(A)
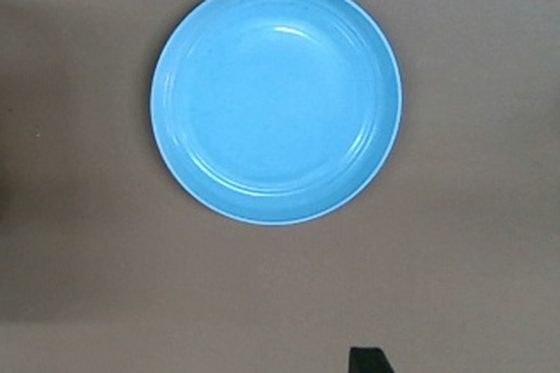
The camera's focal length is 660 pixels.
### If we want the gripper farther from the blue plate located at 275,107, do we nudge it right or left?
Left.

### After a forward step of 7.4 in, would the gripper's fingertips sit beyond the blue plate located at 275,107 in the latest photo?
No.

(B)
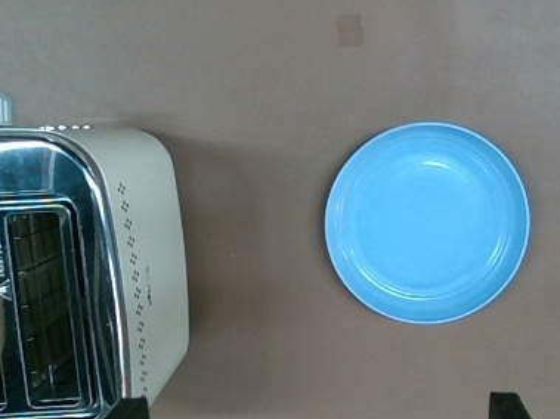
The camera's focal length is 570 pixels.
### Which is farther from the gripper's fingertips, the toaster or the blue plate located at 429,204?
The blue plate.

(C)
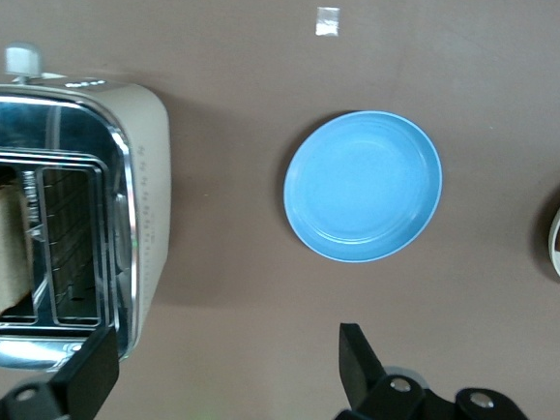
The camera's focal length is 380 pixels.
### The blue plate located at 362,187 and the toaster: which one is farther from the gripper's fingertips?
The blue plate.

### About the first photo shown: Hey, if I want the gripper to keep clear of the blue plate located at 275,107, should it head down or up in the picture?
Down.

